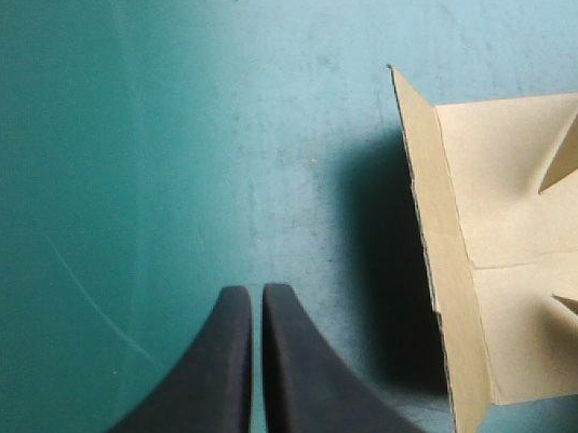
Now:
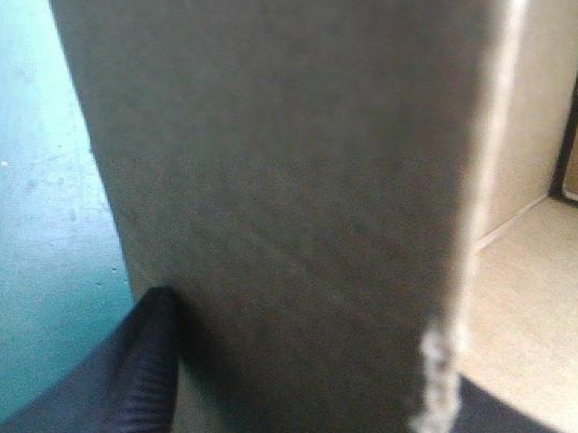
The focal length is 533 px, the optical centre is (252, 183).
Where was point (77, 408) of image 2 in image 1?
on the gripper
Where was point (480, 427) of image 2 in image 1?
on the gripper
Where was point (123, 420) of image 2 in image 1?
on the gripper
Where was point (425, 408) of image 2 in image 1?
moved
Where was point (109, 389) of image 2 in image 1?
on the gripper
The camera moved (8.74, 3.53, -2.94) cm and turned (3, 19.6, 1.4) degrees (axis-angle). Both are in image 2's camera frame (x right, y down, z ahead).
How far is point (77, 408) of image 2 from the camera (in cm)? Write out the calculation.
Same point in image 1: it moves with the camera, so can't triangulate
Depth ~ 7.2 cm
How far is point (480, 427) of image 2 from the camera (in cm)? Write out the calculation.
Same point in image 1: it moves with the camera, so can't triangulate
Depth ~ 6.6 cm
